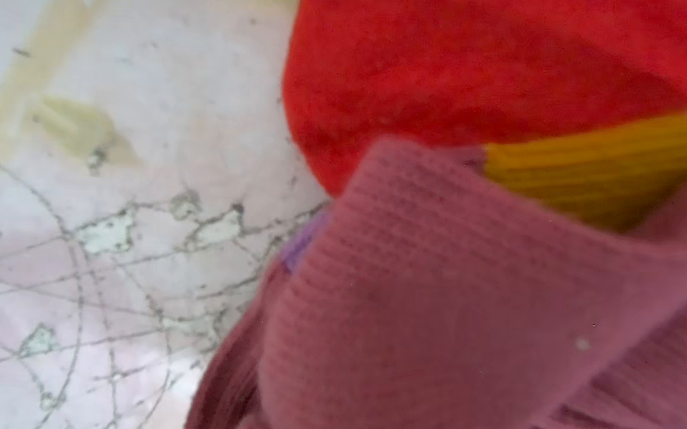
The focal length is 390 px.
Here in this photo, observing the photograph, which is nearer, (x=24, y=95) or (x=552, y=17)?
(x=552, y=17)

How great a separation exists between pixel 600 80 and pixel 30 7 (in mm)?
104

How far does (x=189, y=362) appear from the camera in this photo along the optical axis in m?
0.107

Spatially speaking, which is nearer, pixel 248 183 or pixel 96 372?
pixel 248 183

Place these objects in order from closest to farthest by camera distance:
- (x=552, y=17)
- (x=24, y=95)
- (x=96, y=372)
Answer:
1. (x=552, y=17)
2. (x=24, y=95)
3. (x=96, y=372)

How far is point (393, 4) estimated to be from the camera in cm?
6.5

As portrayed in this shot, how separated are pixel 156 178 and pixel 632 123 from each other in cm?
9.5

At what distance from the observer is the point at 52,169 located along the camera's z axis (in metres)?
0.091

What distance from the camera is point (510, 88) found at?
0.221 feet

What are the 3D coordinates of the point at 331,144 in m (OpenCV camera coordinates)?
(-0.002, -0.012, 0.075)

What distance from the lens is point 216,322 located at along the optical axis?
0.102 metres

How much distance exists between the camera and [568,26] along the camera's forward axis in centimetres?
6.2

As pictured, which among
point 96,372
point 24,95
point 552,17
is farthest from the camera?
point 96,372

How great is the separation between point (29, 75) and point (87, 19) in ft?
0.055

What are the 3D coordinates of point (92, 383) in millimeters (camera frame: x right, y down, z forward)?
(-66, 42, 113)

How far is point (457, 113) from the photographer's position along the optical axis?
70 millimetres

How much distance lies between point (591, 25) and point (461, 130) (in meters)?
0.026

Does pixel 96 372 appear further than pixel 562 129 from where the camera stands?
Yes

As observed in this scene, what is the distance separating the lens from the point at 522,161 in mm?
67

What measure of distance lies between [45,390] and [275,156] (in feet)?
0.300

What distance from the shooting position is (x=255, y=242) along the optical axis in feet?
0.303

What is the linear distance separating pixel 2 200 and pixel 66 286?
0.071 ft

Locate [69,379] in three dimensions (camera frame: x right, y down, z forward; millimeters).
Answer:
(-71, 41, 113)
